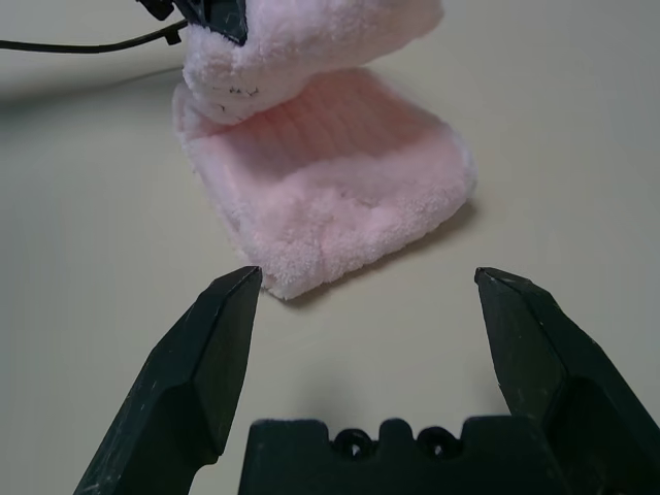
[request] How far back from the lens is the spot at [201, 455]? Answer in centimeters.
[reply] I'd say 8.6 centimeters.
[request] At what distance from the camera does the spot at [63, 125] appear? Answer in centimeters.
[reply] Depth: 29.3 centimeters.
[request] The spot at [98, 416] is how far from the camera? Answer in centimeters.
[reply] 15.9 centimeters or so.
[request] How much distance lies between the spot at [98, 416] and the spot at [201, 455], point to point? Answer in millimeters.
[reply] Approximately 100 millimeters.
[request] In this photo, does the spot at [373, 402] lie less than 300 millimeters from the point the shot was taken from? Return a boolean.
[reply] True
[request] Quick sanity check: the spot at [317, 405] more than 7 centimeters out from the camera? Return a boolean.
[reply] True
